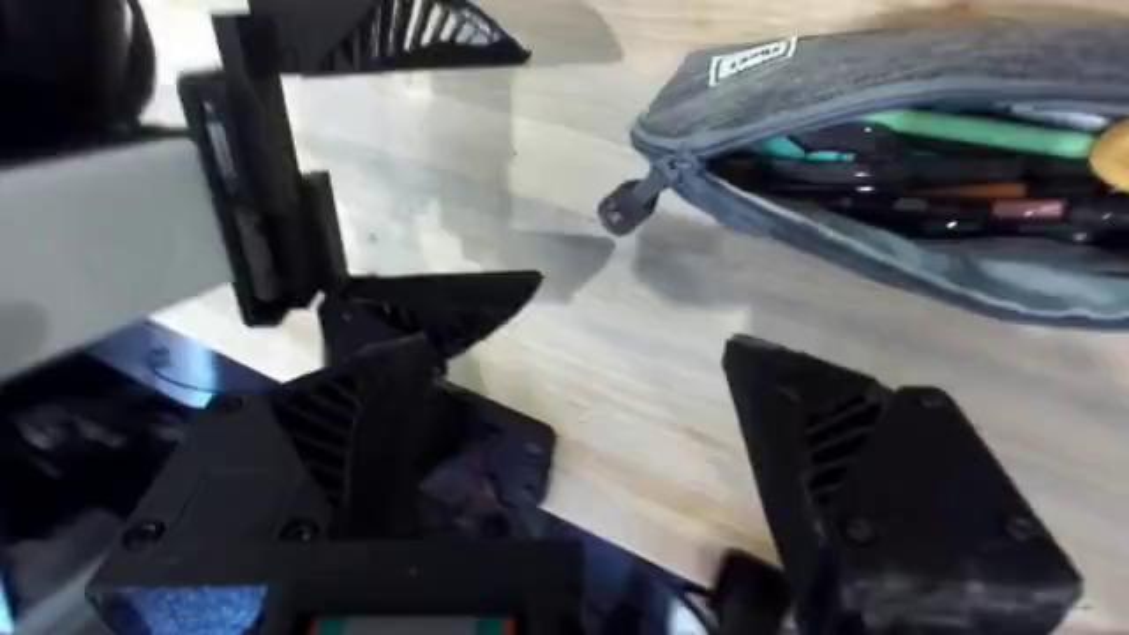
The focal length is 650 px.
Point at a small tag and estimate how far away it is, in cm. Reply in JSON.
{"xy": [731, 64], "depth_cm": 28.0}
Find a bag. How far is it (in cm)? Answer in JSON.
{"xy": [766, 90], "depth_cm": 24.7}
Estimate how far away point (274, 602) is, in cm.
9.5
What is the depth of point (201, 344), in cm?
58.2
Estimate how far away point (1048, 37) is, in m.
0.214
